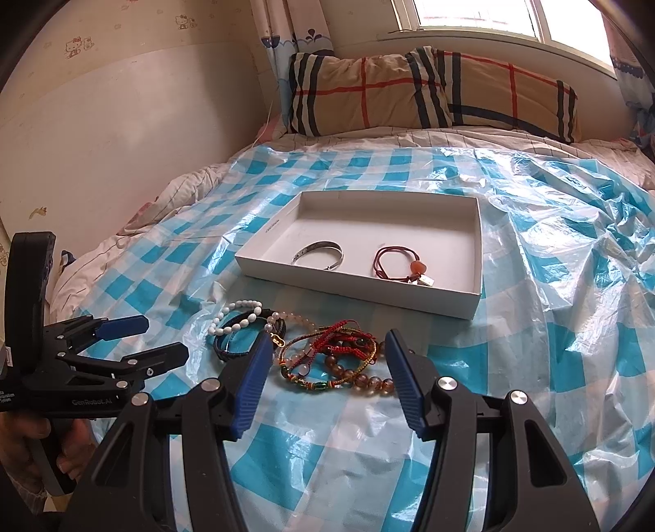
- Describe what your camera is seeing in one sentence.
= Black gripper jaws with blue pads reach over a bed spread with a checked plastic sheet, where a pile of bracelets lies in front of a shallow white box holding two more, with plaid pillows and a window behind.
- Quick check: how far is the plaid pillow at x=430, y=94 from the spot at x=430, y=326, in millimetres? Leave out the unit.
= 832
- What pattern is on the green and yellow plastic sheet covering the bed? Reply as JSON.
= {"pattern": "checked", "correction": "the sheet is blue and white, not green and yellow"}
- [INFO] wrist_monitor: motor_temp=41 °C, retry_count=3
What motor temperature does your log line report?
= 41 °C
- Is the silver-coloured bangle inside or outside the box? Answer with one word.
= Inside
